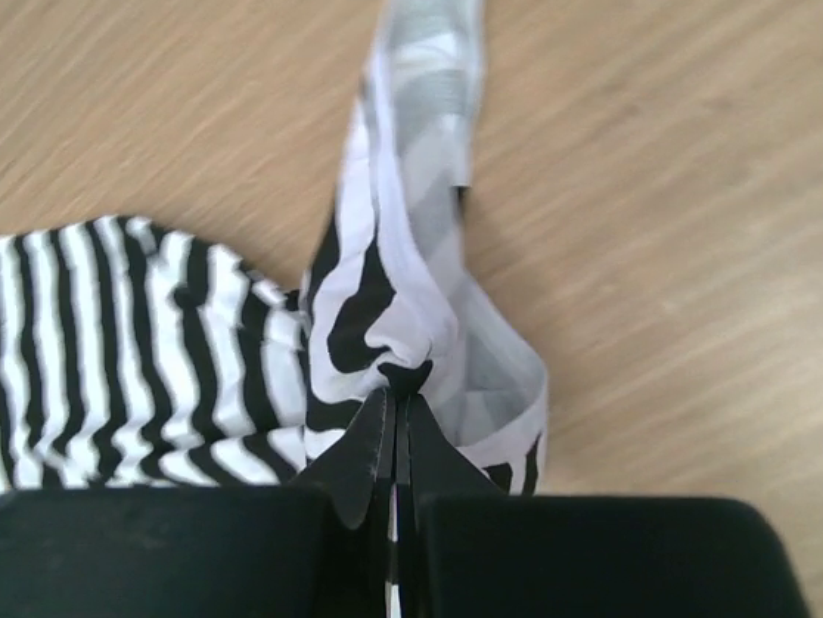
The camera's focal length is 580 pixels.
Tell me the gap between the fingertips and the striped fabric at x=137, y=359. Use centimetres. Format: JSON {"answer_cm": 27.1}
